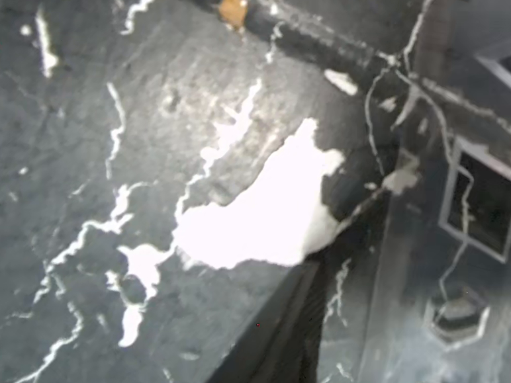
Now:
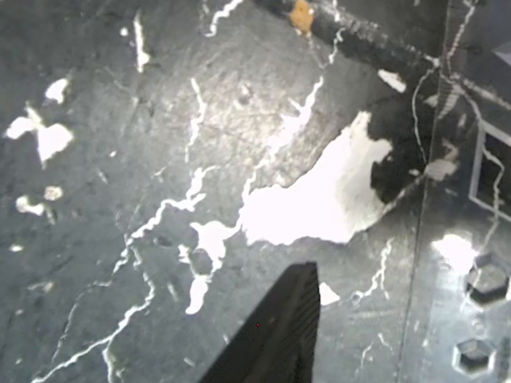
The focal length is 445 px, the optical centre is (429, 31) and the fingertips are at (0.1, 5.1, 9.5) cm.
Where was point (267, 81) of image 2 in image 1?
[196, 84]
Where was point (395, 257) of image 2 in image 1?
[352, 281]
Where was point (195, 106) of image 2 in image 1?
[114, 114]
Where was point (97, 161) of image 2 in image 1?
[6, 179]
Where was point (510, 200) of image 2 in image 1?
[481, 215]
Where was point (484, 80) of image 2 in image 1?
[451, 82]
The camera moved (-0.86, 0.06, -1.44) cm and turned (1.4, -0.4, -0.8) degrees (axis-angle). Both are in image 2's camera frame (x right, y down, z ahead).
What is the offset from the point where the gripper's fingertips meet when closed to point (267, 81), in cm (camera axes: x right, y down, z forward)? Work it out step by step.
In image 1: (196, 84)
Lens distortion: small
With the camera's turn undone = (196, 84) rotated by (-1.4, 0.4, 0.8) degrees = (198, 92)
Parallax in x = 198 - 267 = -69 px
Pixels from centre = 198 - 429 = -231 px
Depth = (focal length * move right - pixels from centre * move ahead) / parallax = (445 * (-0.86) - (-231) * (-1.44)) / (-69) = (-382.7 - 332.64) / (-69) = -715.34 / (-69) = 10.4 cm
Right of the camera = (x - centre x) * depth / focal length = (267 - 429) * 10.4 / 445 = -3.8 cm
Down from the camera = (y - centre y) * depth / focal length = (81 - 31) * 10.4 / 445 = 1.2 cm
Offset = (right, down, depth) - fingertips = (-3.8, 1.2, 10.4) - (0.1, 5.1, 9.5) = (-3.9, -3.9, 0.9) cm
Would the fingertips close on that exact spot? no
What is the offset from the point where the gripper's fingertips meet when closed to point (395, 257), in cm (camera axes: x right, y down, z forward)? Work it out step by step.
In image 1: (352, 281)
Lens distortion: small
With the camera's turn undone = (352, 281) rotated by (-1.4, 0.4, 0.8) degrees = (351, 294)
Parallax in x = 351 - 395 = -44 px
Pixels from centre = 351 - 429 = -78 px
Depth = (focal length * move right - pixels from centre * move ahead) / parallax = (445 * (-0.86) - (-78) * (-1.44)) / (-44) = (-382.7 - 112.32) / (-44) = -495.02 / (-44) = 11.3 cm
Right of the camera ≈ -0.8 cm
Down from the camera ≈ 5.3 cm
Offset = (right, down, depth) - fingertips = (-0.8, 5.3, 11.3) - (0.1, 5.1, 9.5) = (-0.9, 0.2, 1.8) cm
Would the fingertips close on that exact spot? maybe
